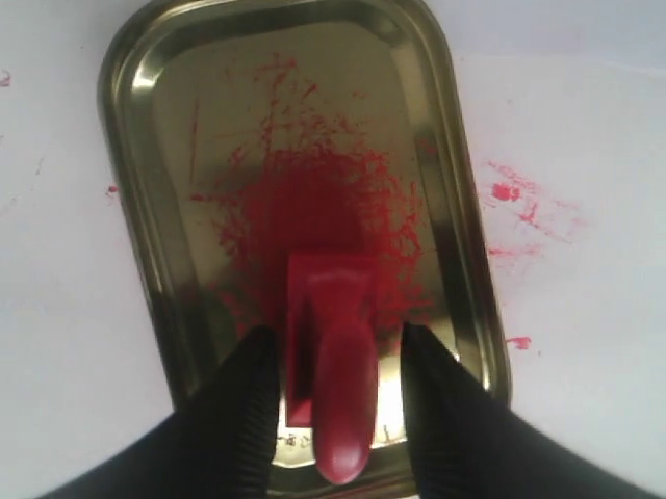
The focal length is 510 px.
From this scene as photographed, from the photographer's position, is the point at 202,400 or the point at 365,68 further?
the point at 365,68

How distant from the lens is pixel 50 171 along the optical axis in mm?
133

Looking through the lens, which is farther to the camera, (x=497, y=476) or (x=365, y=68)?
(x=365, y=68)

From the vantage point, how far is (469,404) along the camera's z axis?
0.088 meters

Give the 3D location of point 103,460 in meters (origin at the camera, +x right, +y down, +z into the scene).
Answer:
(-0.030, 0.030, 0.067)

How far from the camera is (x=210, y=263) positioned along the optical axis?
13.6 cm

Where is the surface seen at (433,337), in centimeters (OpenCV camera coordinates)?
(2.1, 2.3, 10.7)

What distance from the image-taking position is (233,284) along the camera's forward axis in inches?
5.39

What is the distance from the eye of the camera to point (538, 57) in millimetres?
139

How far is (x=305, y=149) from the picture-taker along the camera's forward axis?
13.6 cm

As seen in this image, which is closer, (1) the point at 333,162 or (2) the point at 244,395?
(2) the point at 244,395

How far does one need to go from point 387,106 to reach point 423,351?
0.064m

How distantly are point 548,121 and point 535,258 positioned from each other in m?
0.038

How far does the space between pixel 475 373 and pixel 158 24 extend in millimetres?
107

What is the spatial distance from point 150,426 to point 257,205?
0.229 ft

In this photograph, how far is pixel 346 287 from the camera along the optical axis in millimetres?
117

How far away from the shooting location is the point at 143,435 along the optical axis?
0.074 m
